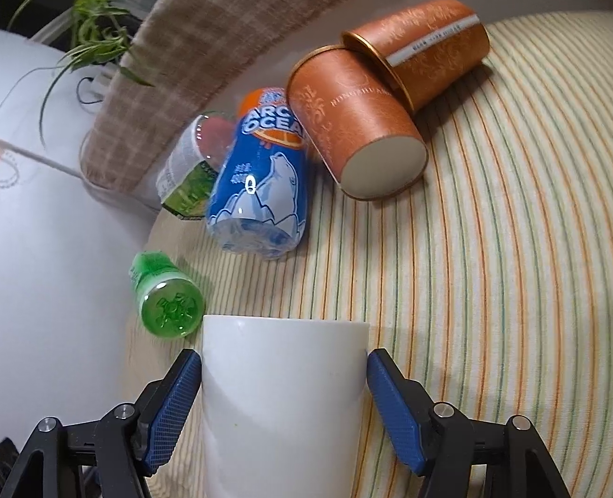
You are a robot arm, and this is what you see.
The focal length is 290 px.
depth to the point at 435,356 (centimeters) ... 12
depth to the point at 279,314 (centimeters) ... 19
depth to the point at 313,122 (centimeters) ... 15
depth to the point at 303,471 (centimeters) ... 8
